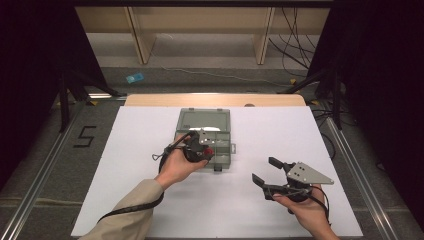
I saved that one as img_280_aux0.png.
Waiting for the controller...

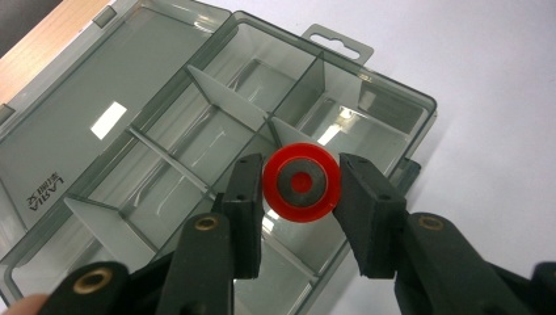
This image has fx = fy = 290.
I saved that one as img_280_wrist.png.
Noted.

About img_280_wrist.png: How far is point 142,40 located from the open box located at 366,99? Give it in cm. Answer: 19.7 cm
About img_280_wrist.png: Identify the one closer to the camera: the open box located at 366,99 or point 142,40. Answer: the open box located at 366,99
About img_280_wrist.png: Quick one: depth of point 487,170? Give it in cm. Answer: 15.5 cm
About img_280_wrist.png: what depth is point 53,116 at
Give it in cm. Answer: 22.7 cm
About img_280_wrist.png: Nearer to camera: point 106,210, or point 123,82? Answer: point 106,210
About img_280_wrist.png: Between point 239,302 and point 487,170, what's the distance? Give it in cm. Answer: 15.3 cm
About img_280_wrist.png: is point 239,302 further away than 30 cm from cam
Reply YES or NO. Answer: NO
